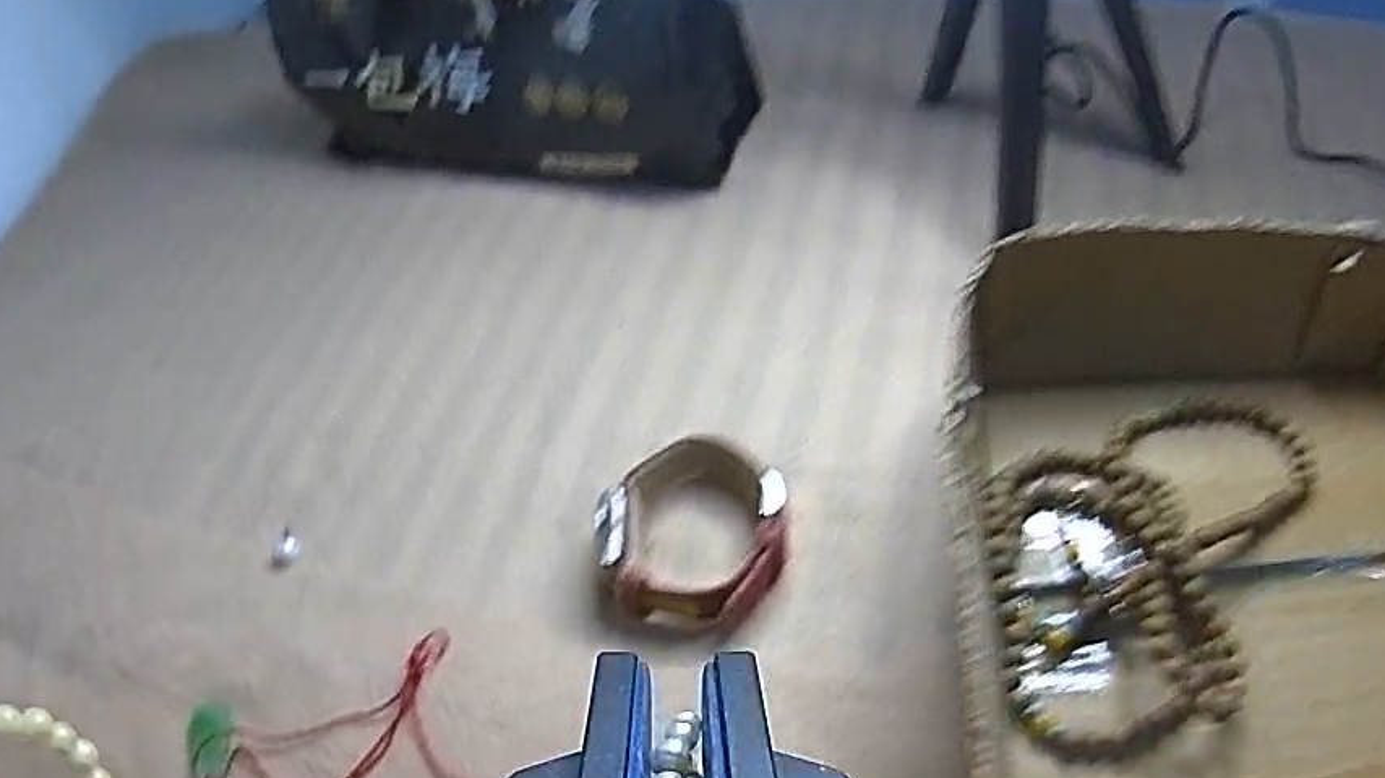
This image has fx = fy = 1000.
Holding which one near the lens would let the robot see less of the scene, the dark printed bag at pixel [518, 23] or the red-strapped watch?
the dark printed bag
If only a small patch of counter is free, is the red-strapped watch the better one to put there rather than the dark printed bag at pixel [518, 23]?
yes
